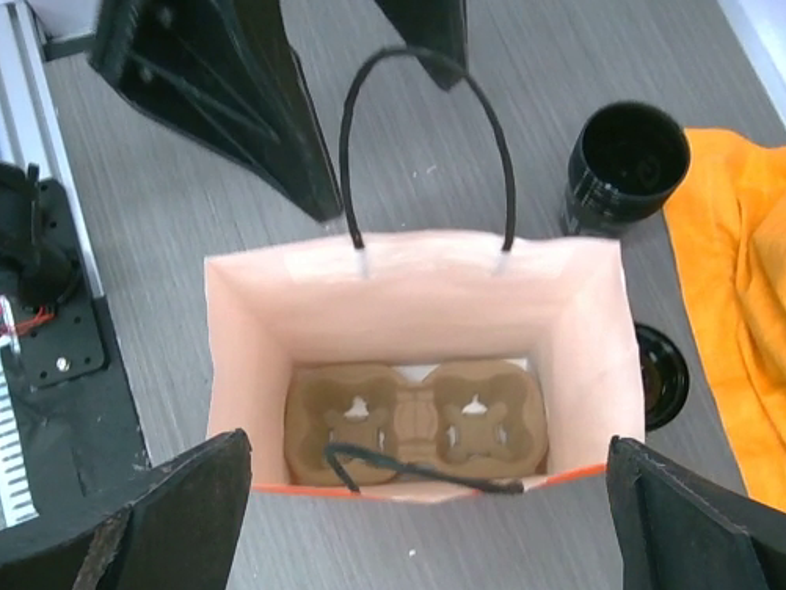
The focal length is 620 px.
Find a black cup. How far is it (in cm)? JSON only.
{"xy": [628, 163], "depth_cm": 54.7}
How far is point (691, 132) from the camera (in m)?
0.62
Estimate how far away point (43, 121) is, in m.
0.60
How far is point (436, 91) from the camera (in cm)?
63.0
